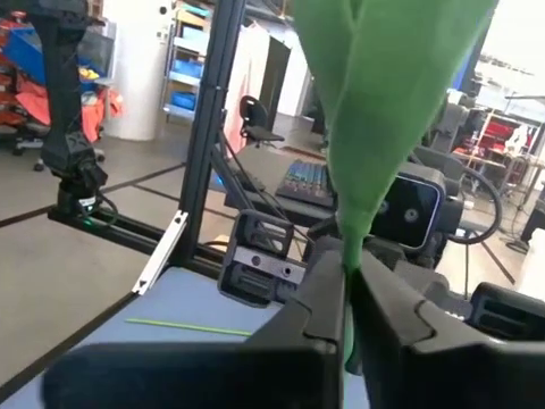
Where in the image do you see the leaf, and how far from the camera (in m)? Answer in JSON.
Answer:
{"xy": [386, 92], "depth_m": 0.070}

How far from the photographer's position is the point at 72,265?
1.933m

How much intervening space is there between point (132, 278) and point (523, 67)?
4605 mm

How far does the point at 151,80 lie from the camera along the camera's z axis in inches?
165.88

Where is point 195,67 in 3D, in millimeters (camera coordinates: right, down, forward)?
(-908, -1648, 4535)

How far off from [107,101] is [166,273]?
3080 millimetres

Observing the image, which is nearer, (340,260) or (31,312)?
(340,260)

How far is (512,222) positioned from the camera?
430.9 cm

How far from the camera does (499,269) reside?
3426mm

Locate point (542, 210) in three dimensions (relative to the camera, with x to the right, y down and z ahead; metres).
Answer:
(3.216, 0.073, 4.028)

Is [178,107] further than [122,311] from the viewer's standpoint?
Yes

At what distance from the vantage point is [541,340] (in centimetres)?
17.5

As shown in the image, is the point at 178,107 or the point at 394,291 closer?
the point at 394,291

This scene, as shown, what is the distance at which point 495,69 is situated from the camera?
4077 millimetres

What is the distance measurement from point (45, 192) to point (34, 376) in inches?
102.65

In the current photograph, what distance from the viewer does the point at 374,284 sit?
7.9 cm

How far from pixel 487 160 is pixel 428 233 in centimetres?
494.6

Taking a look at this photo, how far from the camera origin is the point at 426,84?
2.67 inches
